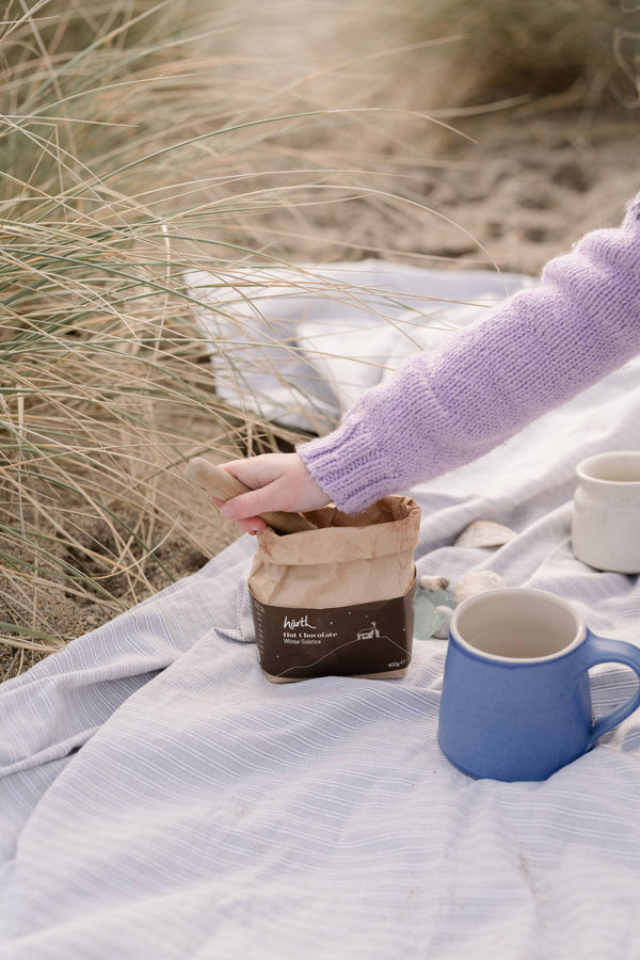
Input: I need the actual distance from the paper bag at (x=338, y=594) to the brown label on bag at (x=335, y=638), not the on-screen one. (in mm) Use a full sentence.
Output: Between the paper bag at (x=338, y=594) and the brown label on bag at (x=335, y=638), the distance is 39 mm.
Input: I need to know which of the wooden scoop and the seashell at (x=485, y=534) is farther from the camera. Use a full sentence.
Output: Of the two, the wooden scoop and the seashell at (x=485, y=534), the farther is the seashell.
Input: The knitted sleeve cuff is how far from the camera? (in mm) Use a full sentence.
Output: Measured from the camera, the knitted sleeve cuff is 1076 mm away.
